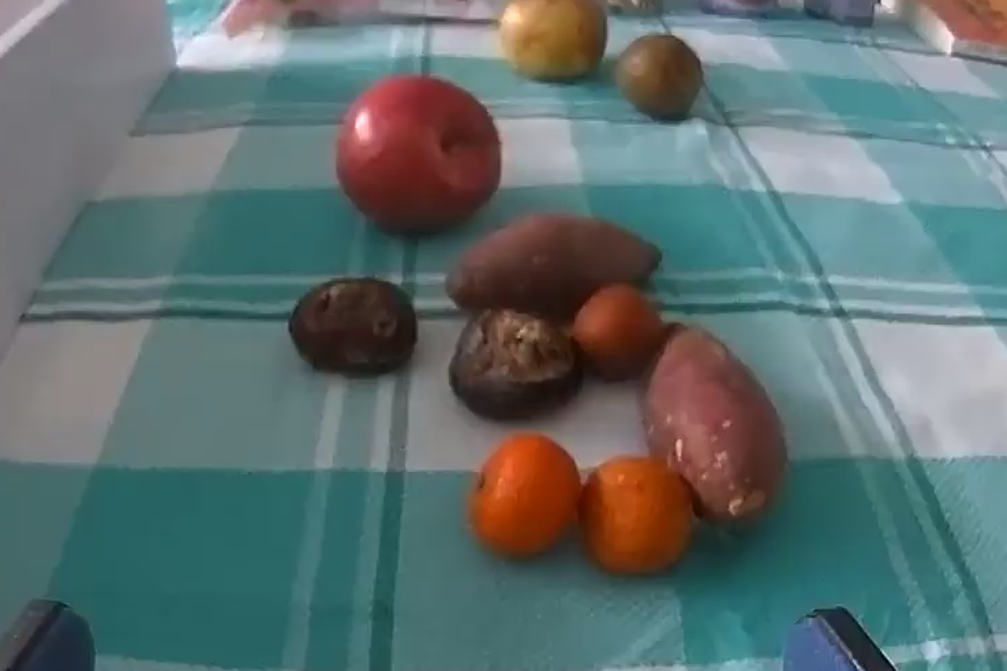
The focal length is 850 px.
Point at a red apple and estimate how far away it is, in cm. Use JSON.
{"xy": [416, 142], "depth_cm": 32.5}
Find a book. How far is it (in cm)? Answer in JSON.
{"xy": [962, 12], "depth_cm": 58.0}
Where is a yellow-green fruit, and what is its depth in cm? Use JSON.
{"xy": [553, 37], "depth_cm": 46.2}
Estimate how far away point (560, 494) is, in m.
0.219
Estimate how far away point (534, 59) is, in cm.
47.3
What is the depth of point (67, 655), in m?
0.101
